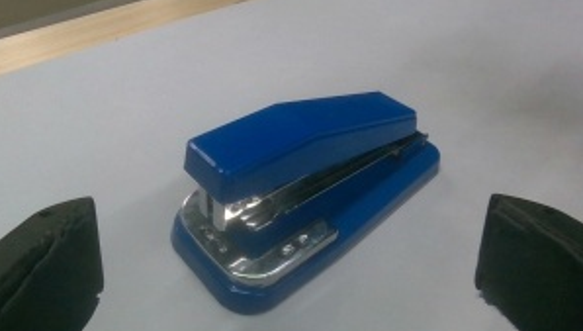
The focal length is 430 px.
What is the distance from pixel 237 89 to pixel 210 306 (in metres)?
0.150

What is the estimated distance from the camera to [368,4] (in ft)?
1.239

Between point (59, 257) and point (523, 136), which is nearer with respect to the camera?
point (59, 257)

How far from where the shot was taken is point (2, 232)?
0.169 metres

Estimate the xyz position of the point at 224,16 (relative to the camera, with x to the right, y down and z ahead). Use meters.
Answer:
(-0.055, -0.119, 0.342)

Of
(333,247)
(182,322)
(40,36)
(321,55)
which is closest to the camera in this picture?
(182,322)

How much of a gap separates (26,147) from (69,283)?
6.66 inches

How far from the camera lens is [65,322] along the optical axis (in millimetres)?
73

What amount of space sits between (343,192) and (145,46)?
19.4 centimetres

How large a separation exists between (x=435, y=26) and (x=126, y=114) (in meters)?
0.252

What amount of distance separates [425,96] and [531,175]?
0.078 m

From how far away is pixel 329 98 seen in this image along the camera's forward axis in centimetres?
18.0

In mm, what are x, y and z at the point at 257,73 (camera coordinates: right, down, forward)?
(-23, -60, 283)

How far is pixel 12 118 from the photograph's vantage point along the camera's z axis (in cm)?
22.6

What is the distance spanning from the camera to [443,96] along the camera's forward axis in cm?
27.9

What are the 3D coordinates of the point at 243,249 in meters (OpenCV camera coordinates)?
(-0.018, 0.031, 0.155)

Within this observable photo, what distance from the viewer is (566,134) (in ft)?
0.856

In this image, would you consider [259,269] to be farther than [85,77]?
No

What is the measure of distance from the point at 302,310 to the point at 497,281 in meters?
0.082

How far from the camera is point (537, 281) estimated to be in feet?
0.271

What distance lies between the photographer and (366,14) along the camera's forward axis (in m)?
0.364

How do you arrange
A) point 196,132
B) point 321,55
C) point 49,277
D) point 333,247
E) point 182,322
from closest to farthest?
point 49,277
point 182,322
point 333,247
point 196,132
point 321,55
